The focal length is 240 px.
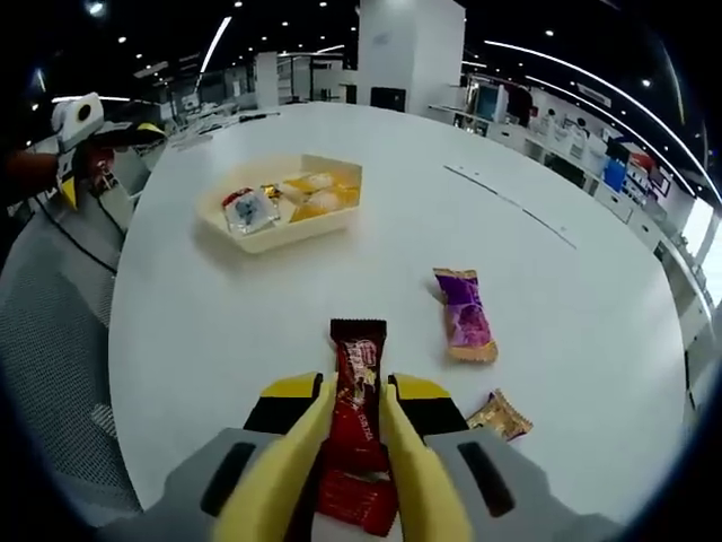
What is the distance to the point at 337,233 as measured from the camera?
0.24 metres

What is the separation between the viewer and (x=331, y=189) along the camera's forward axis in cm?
26.8

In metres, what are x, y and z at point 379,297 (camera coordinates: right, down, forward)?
(0.017, 0.020, 0.186)

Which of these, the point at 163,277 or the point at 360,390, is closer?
the point at 360,390

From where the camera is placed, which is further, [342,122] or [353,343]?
[342,122]

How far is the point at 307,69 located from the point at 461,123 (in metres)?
4.76

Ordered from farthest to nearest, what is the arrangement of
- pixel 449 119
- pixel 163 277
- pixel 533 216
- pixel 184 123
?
pixel 184 123
pixel 449 119
pixel 533 216
pixel 163 277

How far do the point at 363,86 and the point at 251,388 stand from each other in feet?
11.95

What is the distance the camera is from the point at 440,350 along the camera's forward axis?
0.503 feet

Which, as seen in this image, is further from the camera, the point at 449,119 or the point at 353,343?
the point at 449,119

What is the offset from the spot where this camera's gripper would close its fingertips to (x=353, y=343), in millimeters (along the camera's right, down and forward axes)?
(-14, -10, 18)

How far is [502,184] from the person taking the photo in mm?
391

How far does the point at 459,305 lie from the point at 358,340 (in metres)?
0.08

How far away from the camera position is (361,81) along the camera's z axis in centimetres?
258.3

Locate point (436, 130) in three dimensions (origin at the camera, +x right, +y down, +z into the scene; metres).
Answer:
(0.287, -0.522, 0.735)

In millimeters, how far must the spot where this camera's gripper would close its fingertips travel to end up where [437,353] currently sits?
50

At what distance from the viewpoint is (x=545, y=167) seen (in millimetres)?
626

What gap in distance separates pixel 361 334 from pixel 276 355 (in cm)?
5.9

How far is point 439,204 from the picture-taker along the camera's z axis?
0.988 ft

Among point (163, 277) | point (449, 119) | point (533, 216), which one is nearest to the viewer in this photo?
point (163, 277)

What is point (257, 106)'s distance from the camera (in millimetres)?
4662

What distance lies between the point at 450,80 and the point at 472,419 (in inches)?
143.83

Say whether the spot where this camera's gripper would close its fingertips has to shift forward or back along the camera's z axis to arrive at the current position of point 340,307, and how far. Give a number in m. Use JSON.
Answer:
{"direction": "forward", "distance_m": 0.051}

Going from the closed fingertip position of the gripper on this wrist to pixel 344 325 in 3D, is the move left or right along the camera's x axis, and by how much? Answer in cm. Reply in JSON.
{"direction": "left", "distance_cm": 2.0}

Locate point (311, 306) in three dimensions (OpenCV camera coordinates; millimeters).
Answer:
(-35, 26, 178)

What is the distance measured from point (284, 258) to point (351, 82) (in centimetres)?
405.1

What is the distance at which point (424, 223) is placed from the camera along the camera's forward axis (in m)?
0.27
